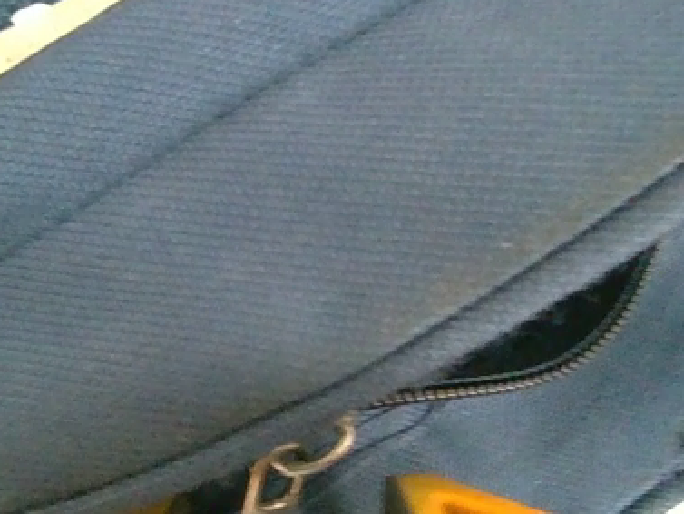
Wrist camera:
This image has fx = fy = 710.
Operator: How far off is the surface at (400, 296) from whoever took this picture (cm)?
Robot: 7.4
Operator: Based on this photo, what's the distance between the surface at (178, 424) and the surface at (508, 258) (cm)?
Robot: 3.7
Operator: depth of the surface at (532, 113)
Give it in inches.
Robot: 3.0
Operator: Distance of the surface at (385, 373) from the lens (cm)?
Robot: 7.1
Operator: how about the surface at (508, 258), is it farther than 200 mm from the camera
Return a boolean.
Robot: False
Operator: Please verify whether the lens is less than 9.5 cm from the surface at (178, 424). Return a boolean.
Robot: True
